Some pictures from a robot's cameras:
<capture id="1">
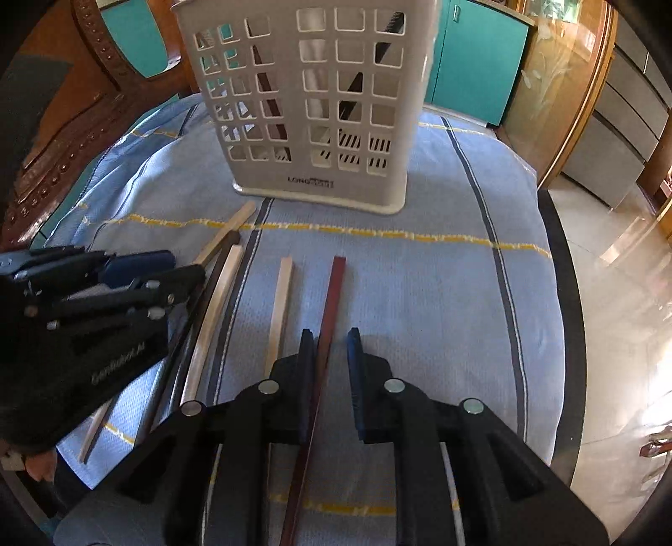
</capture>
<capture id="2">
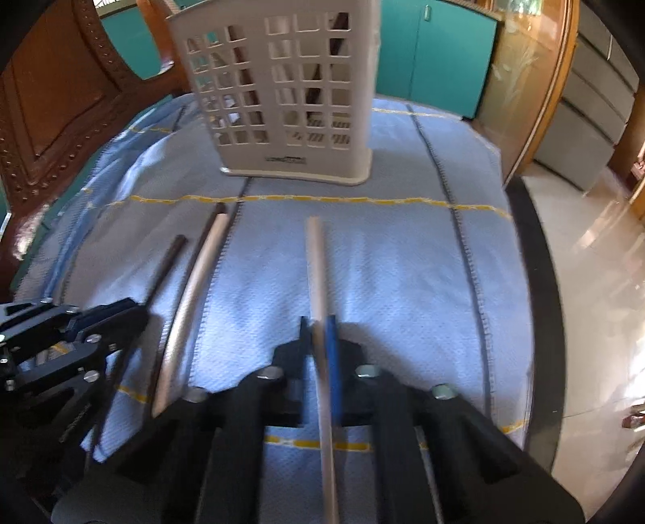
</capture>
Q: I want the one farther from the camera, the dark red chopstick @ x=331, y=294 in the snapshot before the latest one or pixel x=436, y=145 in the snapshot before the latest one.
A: Pixel x=436, y=145 in the snapshot before the latest one is further.
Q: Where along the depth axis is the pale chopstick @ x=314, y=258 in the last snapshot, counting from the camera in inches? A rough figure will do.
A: That's 6 inches.
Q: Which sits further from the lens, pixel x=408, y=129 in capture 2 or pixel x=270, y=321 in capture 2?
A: Pixel x=408, y=129 in capture 2 is further.
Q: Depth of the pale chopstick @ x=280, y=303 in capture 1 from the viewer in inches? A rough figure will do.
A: Depth: 5 inches.
